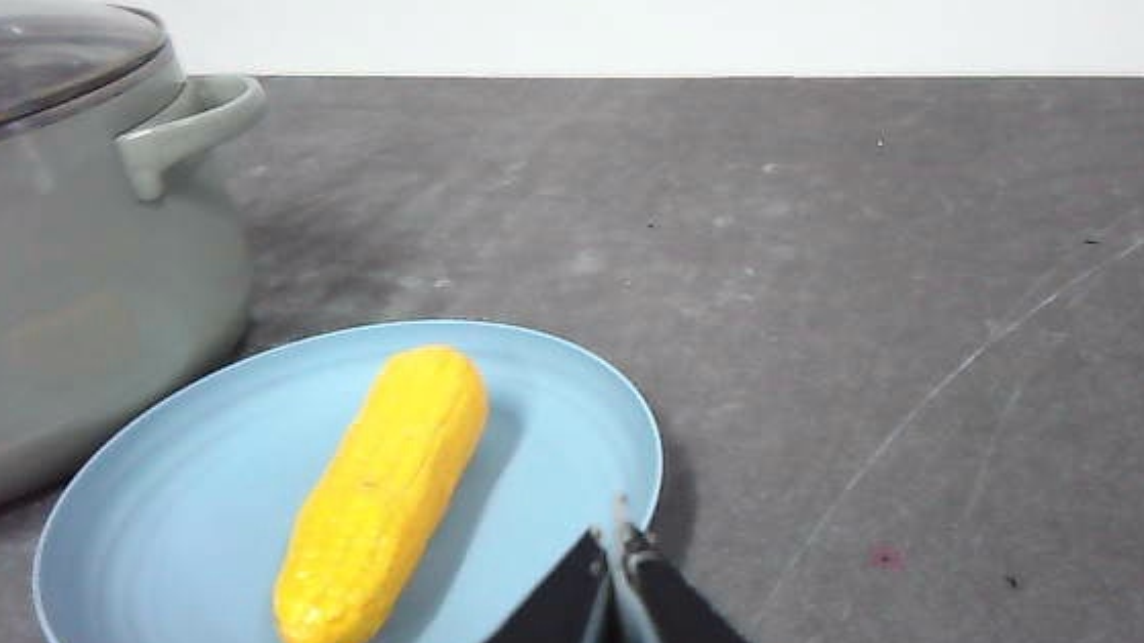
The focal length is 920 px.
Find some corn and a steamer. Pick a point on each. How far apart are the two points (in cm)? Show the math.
Corn: pixel (383, 494), depth ≈ 27.8 cm
Steamer: pixel (66, 293), depth ≈ 31.0 cm
Gap in the image plane ≈ 13.0 cm
Depth gap = 31.0 - 27.8 = 3.2 cm
Straight-line distance = sqrt(gap in the image plane^2 + depth gap^2) = sqrt(13.0^2 + 3.2^2) = 13.4 cm
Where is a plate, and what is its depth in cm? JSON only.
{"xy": [170, 500], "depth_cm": 32.6}
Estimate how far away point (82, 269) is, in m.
0.313
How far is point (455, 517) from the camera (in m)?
0.316
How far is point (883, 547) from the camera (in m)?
0.297
